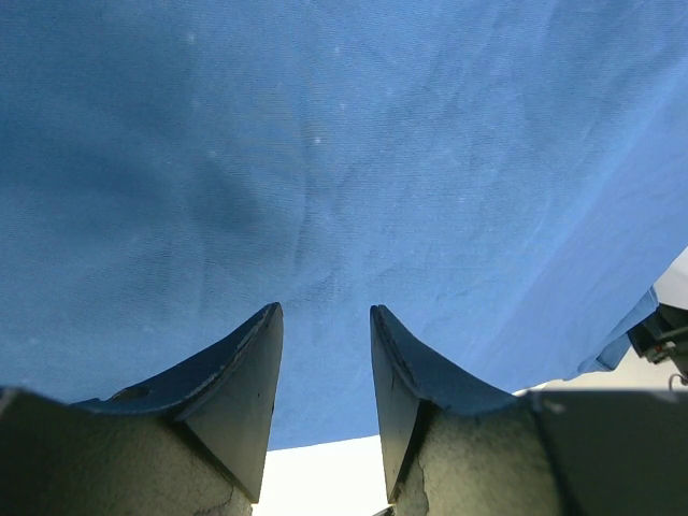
**Need the closer of point <104, 57> and point <382, 124> to the camera. Answer in JSON.**
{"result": "point <104, 57>"}

**distance from point <104, 57> to point <572, 304> (centimeters)? No need to be exact. Answer in JSON.**
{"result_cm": 39}

**What's the camera depth reading for point <519, 248> (centimeters)? No need to be exact. Answer in JSON.**
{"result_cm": 21}

**Say the depth of point <321, 261>. (in centimeters) No need to be exact. Answer in JSON.**
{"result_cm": 20}

**Quick one: point <619, 397> nearer the lens than point <242, 258>? Answer in JSON.**
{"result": true}

**Measure the straight-line distance from point <619, 397> to point <519, 248>. (in centimeters) No need to be exact. Answer in JSON.**
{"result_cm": 19}

**Camera distance of point <572, 304> (centimeters)? No need to be exact. Answer in JSON.**
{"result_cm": 38}

